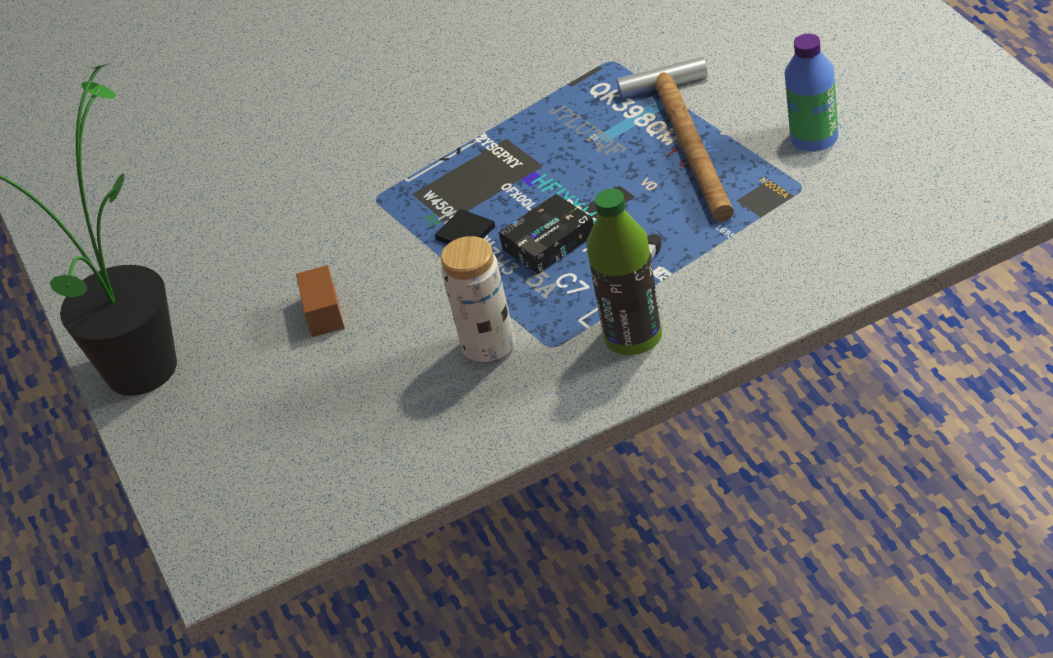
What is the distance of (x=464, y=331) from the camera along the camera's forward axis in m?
2.128

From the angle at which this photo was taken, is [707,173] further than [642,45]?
No

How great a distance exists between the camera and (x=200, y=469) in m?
2.115

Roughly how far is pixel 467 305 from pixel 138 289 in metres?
0.376

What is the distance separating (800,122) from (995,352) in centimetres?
94.8

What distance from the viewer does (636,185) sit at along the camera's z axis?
2334 mm

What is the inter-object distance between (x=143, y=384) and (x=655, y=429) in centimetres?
110.7

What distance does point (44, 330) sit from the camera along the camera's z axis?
3519 mm

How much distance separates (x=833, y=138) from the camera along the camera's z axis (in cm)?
232.6

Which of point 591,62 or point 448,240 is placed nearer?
point 448,240

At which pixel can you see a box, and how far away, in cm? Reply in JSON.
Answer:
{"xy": [546, 234], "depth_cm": 225.5}

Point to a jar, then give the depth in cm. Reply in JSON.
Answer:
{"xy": [477, 298], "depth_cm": 208.9}

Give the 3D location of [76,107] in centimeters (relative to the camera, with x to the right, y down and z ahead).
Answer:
(-60.2, -29.6, 263.9)

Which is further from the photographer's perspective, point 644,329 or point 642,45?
point 642,45

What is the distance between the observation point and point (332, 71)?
2.602 m

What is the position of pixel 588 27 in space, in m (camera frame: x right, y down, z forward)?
(0.081, -0.394, 2.579)

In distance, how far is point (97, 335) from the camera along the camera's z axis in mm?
2134

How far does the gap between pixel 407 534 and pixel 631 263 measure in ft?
1.187

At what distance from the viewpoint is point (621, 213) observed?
2.025 metres
